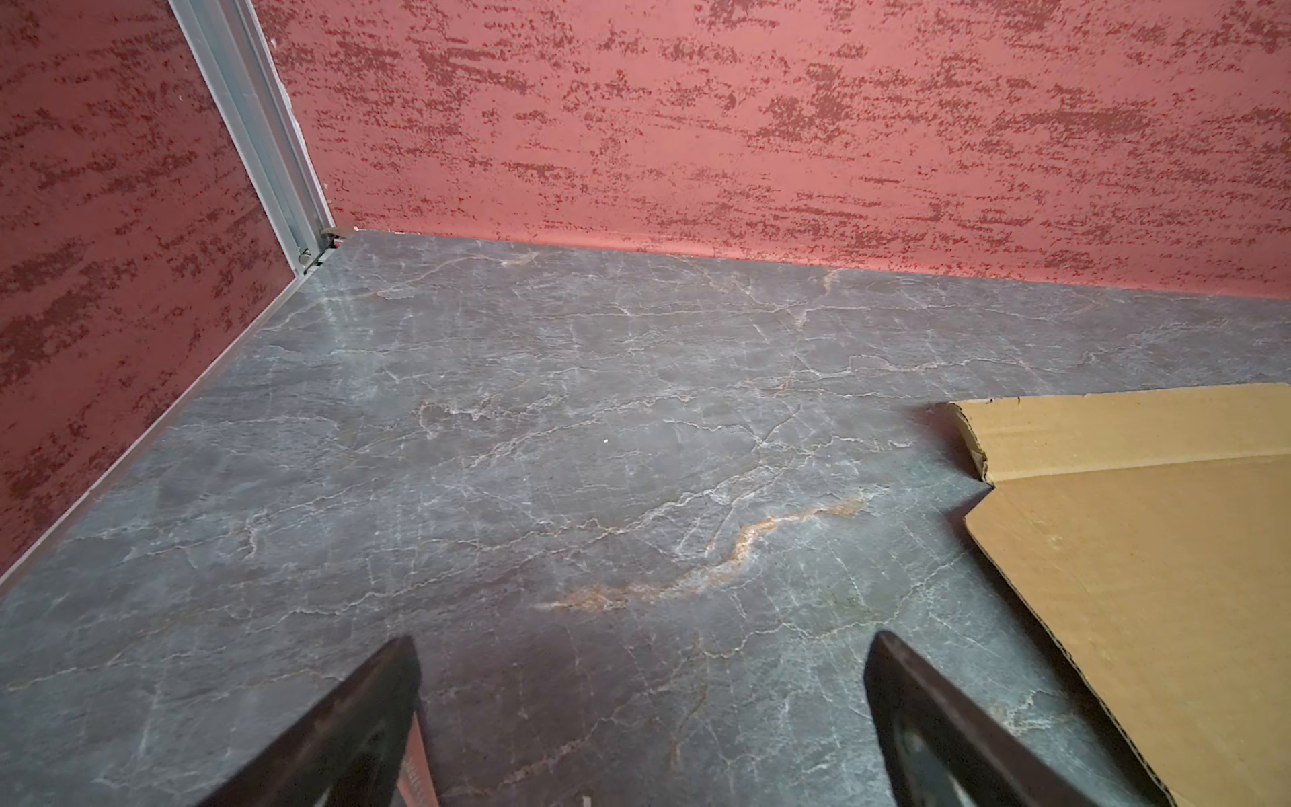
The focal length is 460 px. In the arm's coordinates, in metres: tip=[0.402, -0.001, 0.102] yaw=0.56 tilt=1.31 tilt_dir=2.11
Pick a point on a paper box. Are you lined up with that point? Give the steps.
Paper box: pixel (1152, 573)
Where the gripper would land, going straight down: (620, 768)
Gap right in the image ≈ 0.262 m
Gap up in the image ≈ 0.075 m
Image right, in the arm's axes = (cos(yaw), sin(yaw)) = (cos(0.56), sin(0.56)) = (0.847, 0.531)
Image up, in the arm's axes = (-sin(yaw), cos(yaw)) = (-0.531, 0.847)
Move = gap right × image right + gap up × image up = 0.262 × (0.847, 0.531) + 0.075 × (-0.531, 0.847) = (0.182, 0.203) m
Goal = tip + move = (0.402, -0.001) + (0.182, 0.203) = (0.584, 0.202) m
Distance to move = √(0.182² + 0.203²) = 0.273 m
Lined up (within 0.02 m)? 0.273 ≥ 0.02, so no
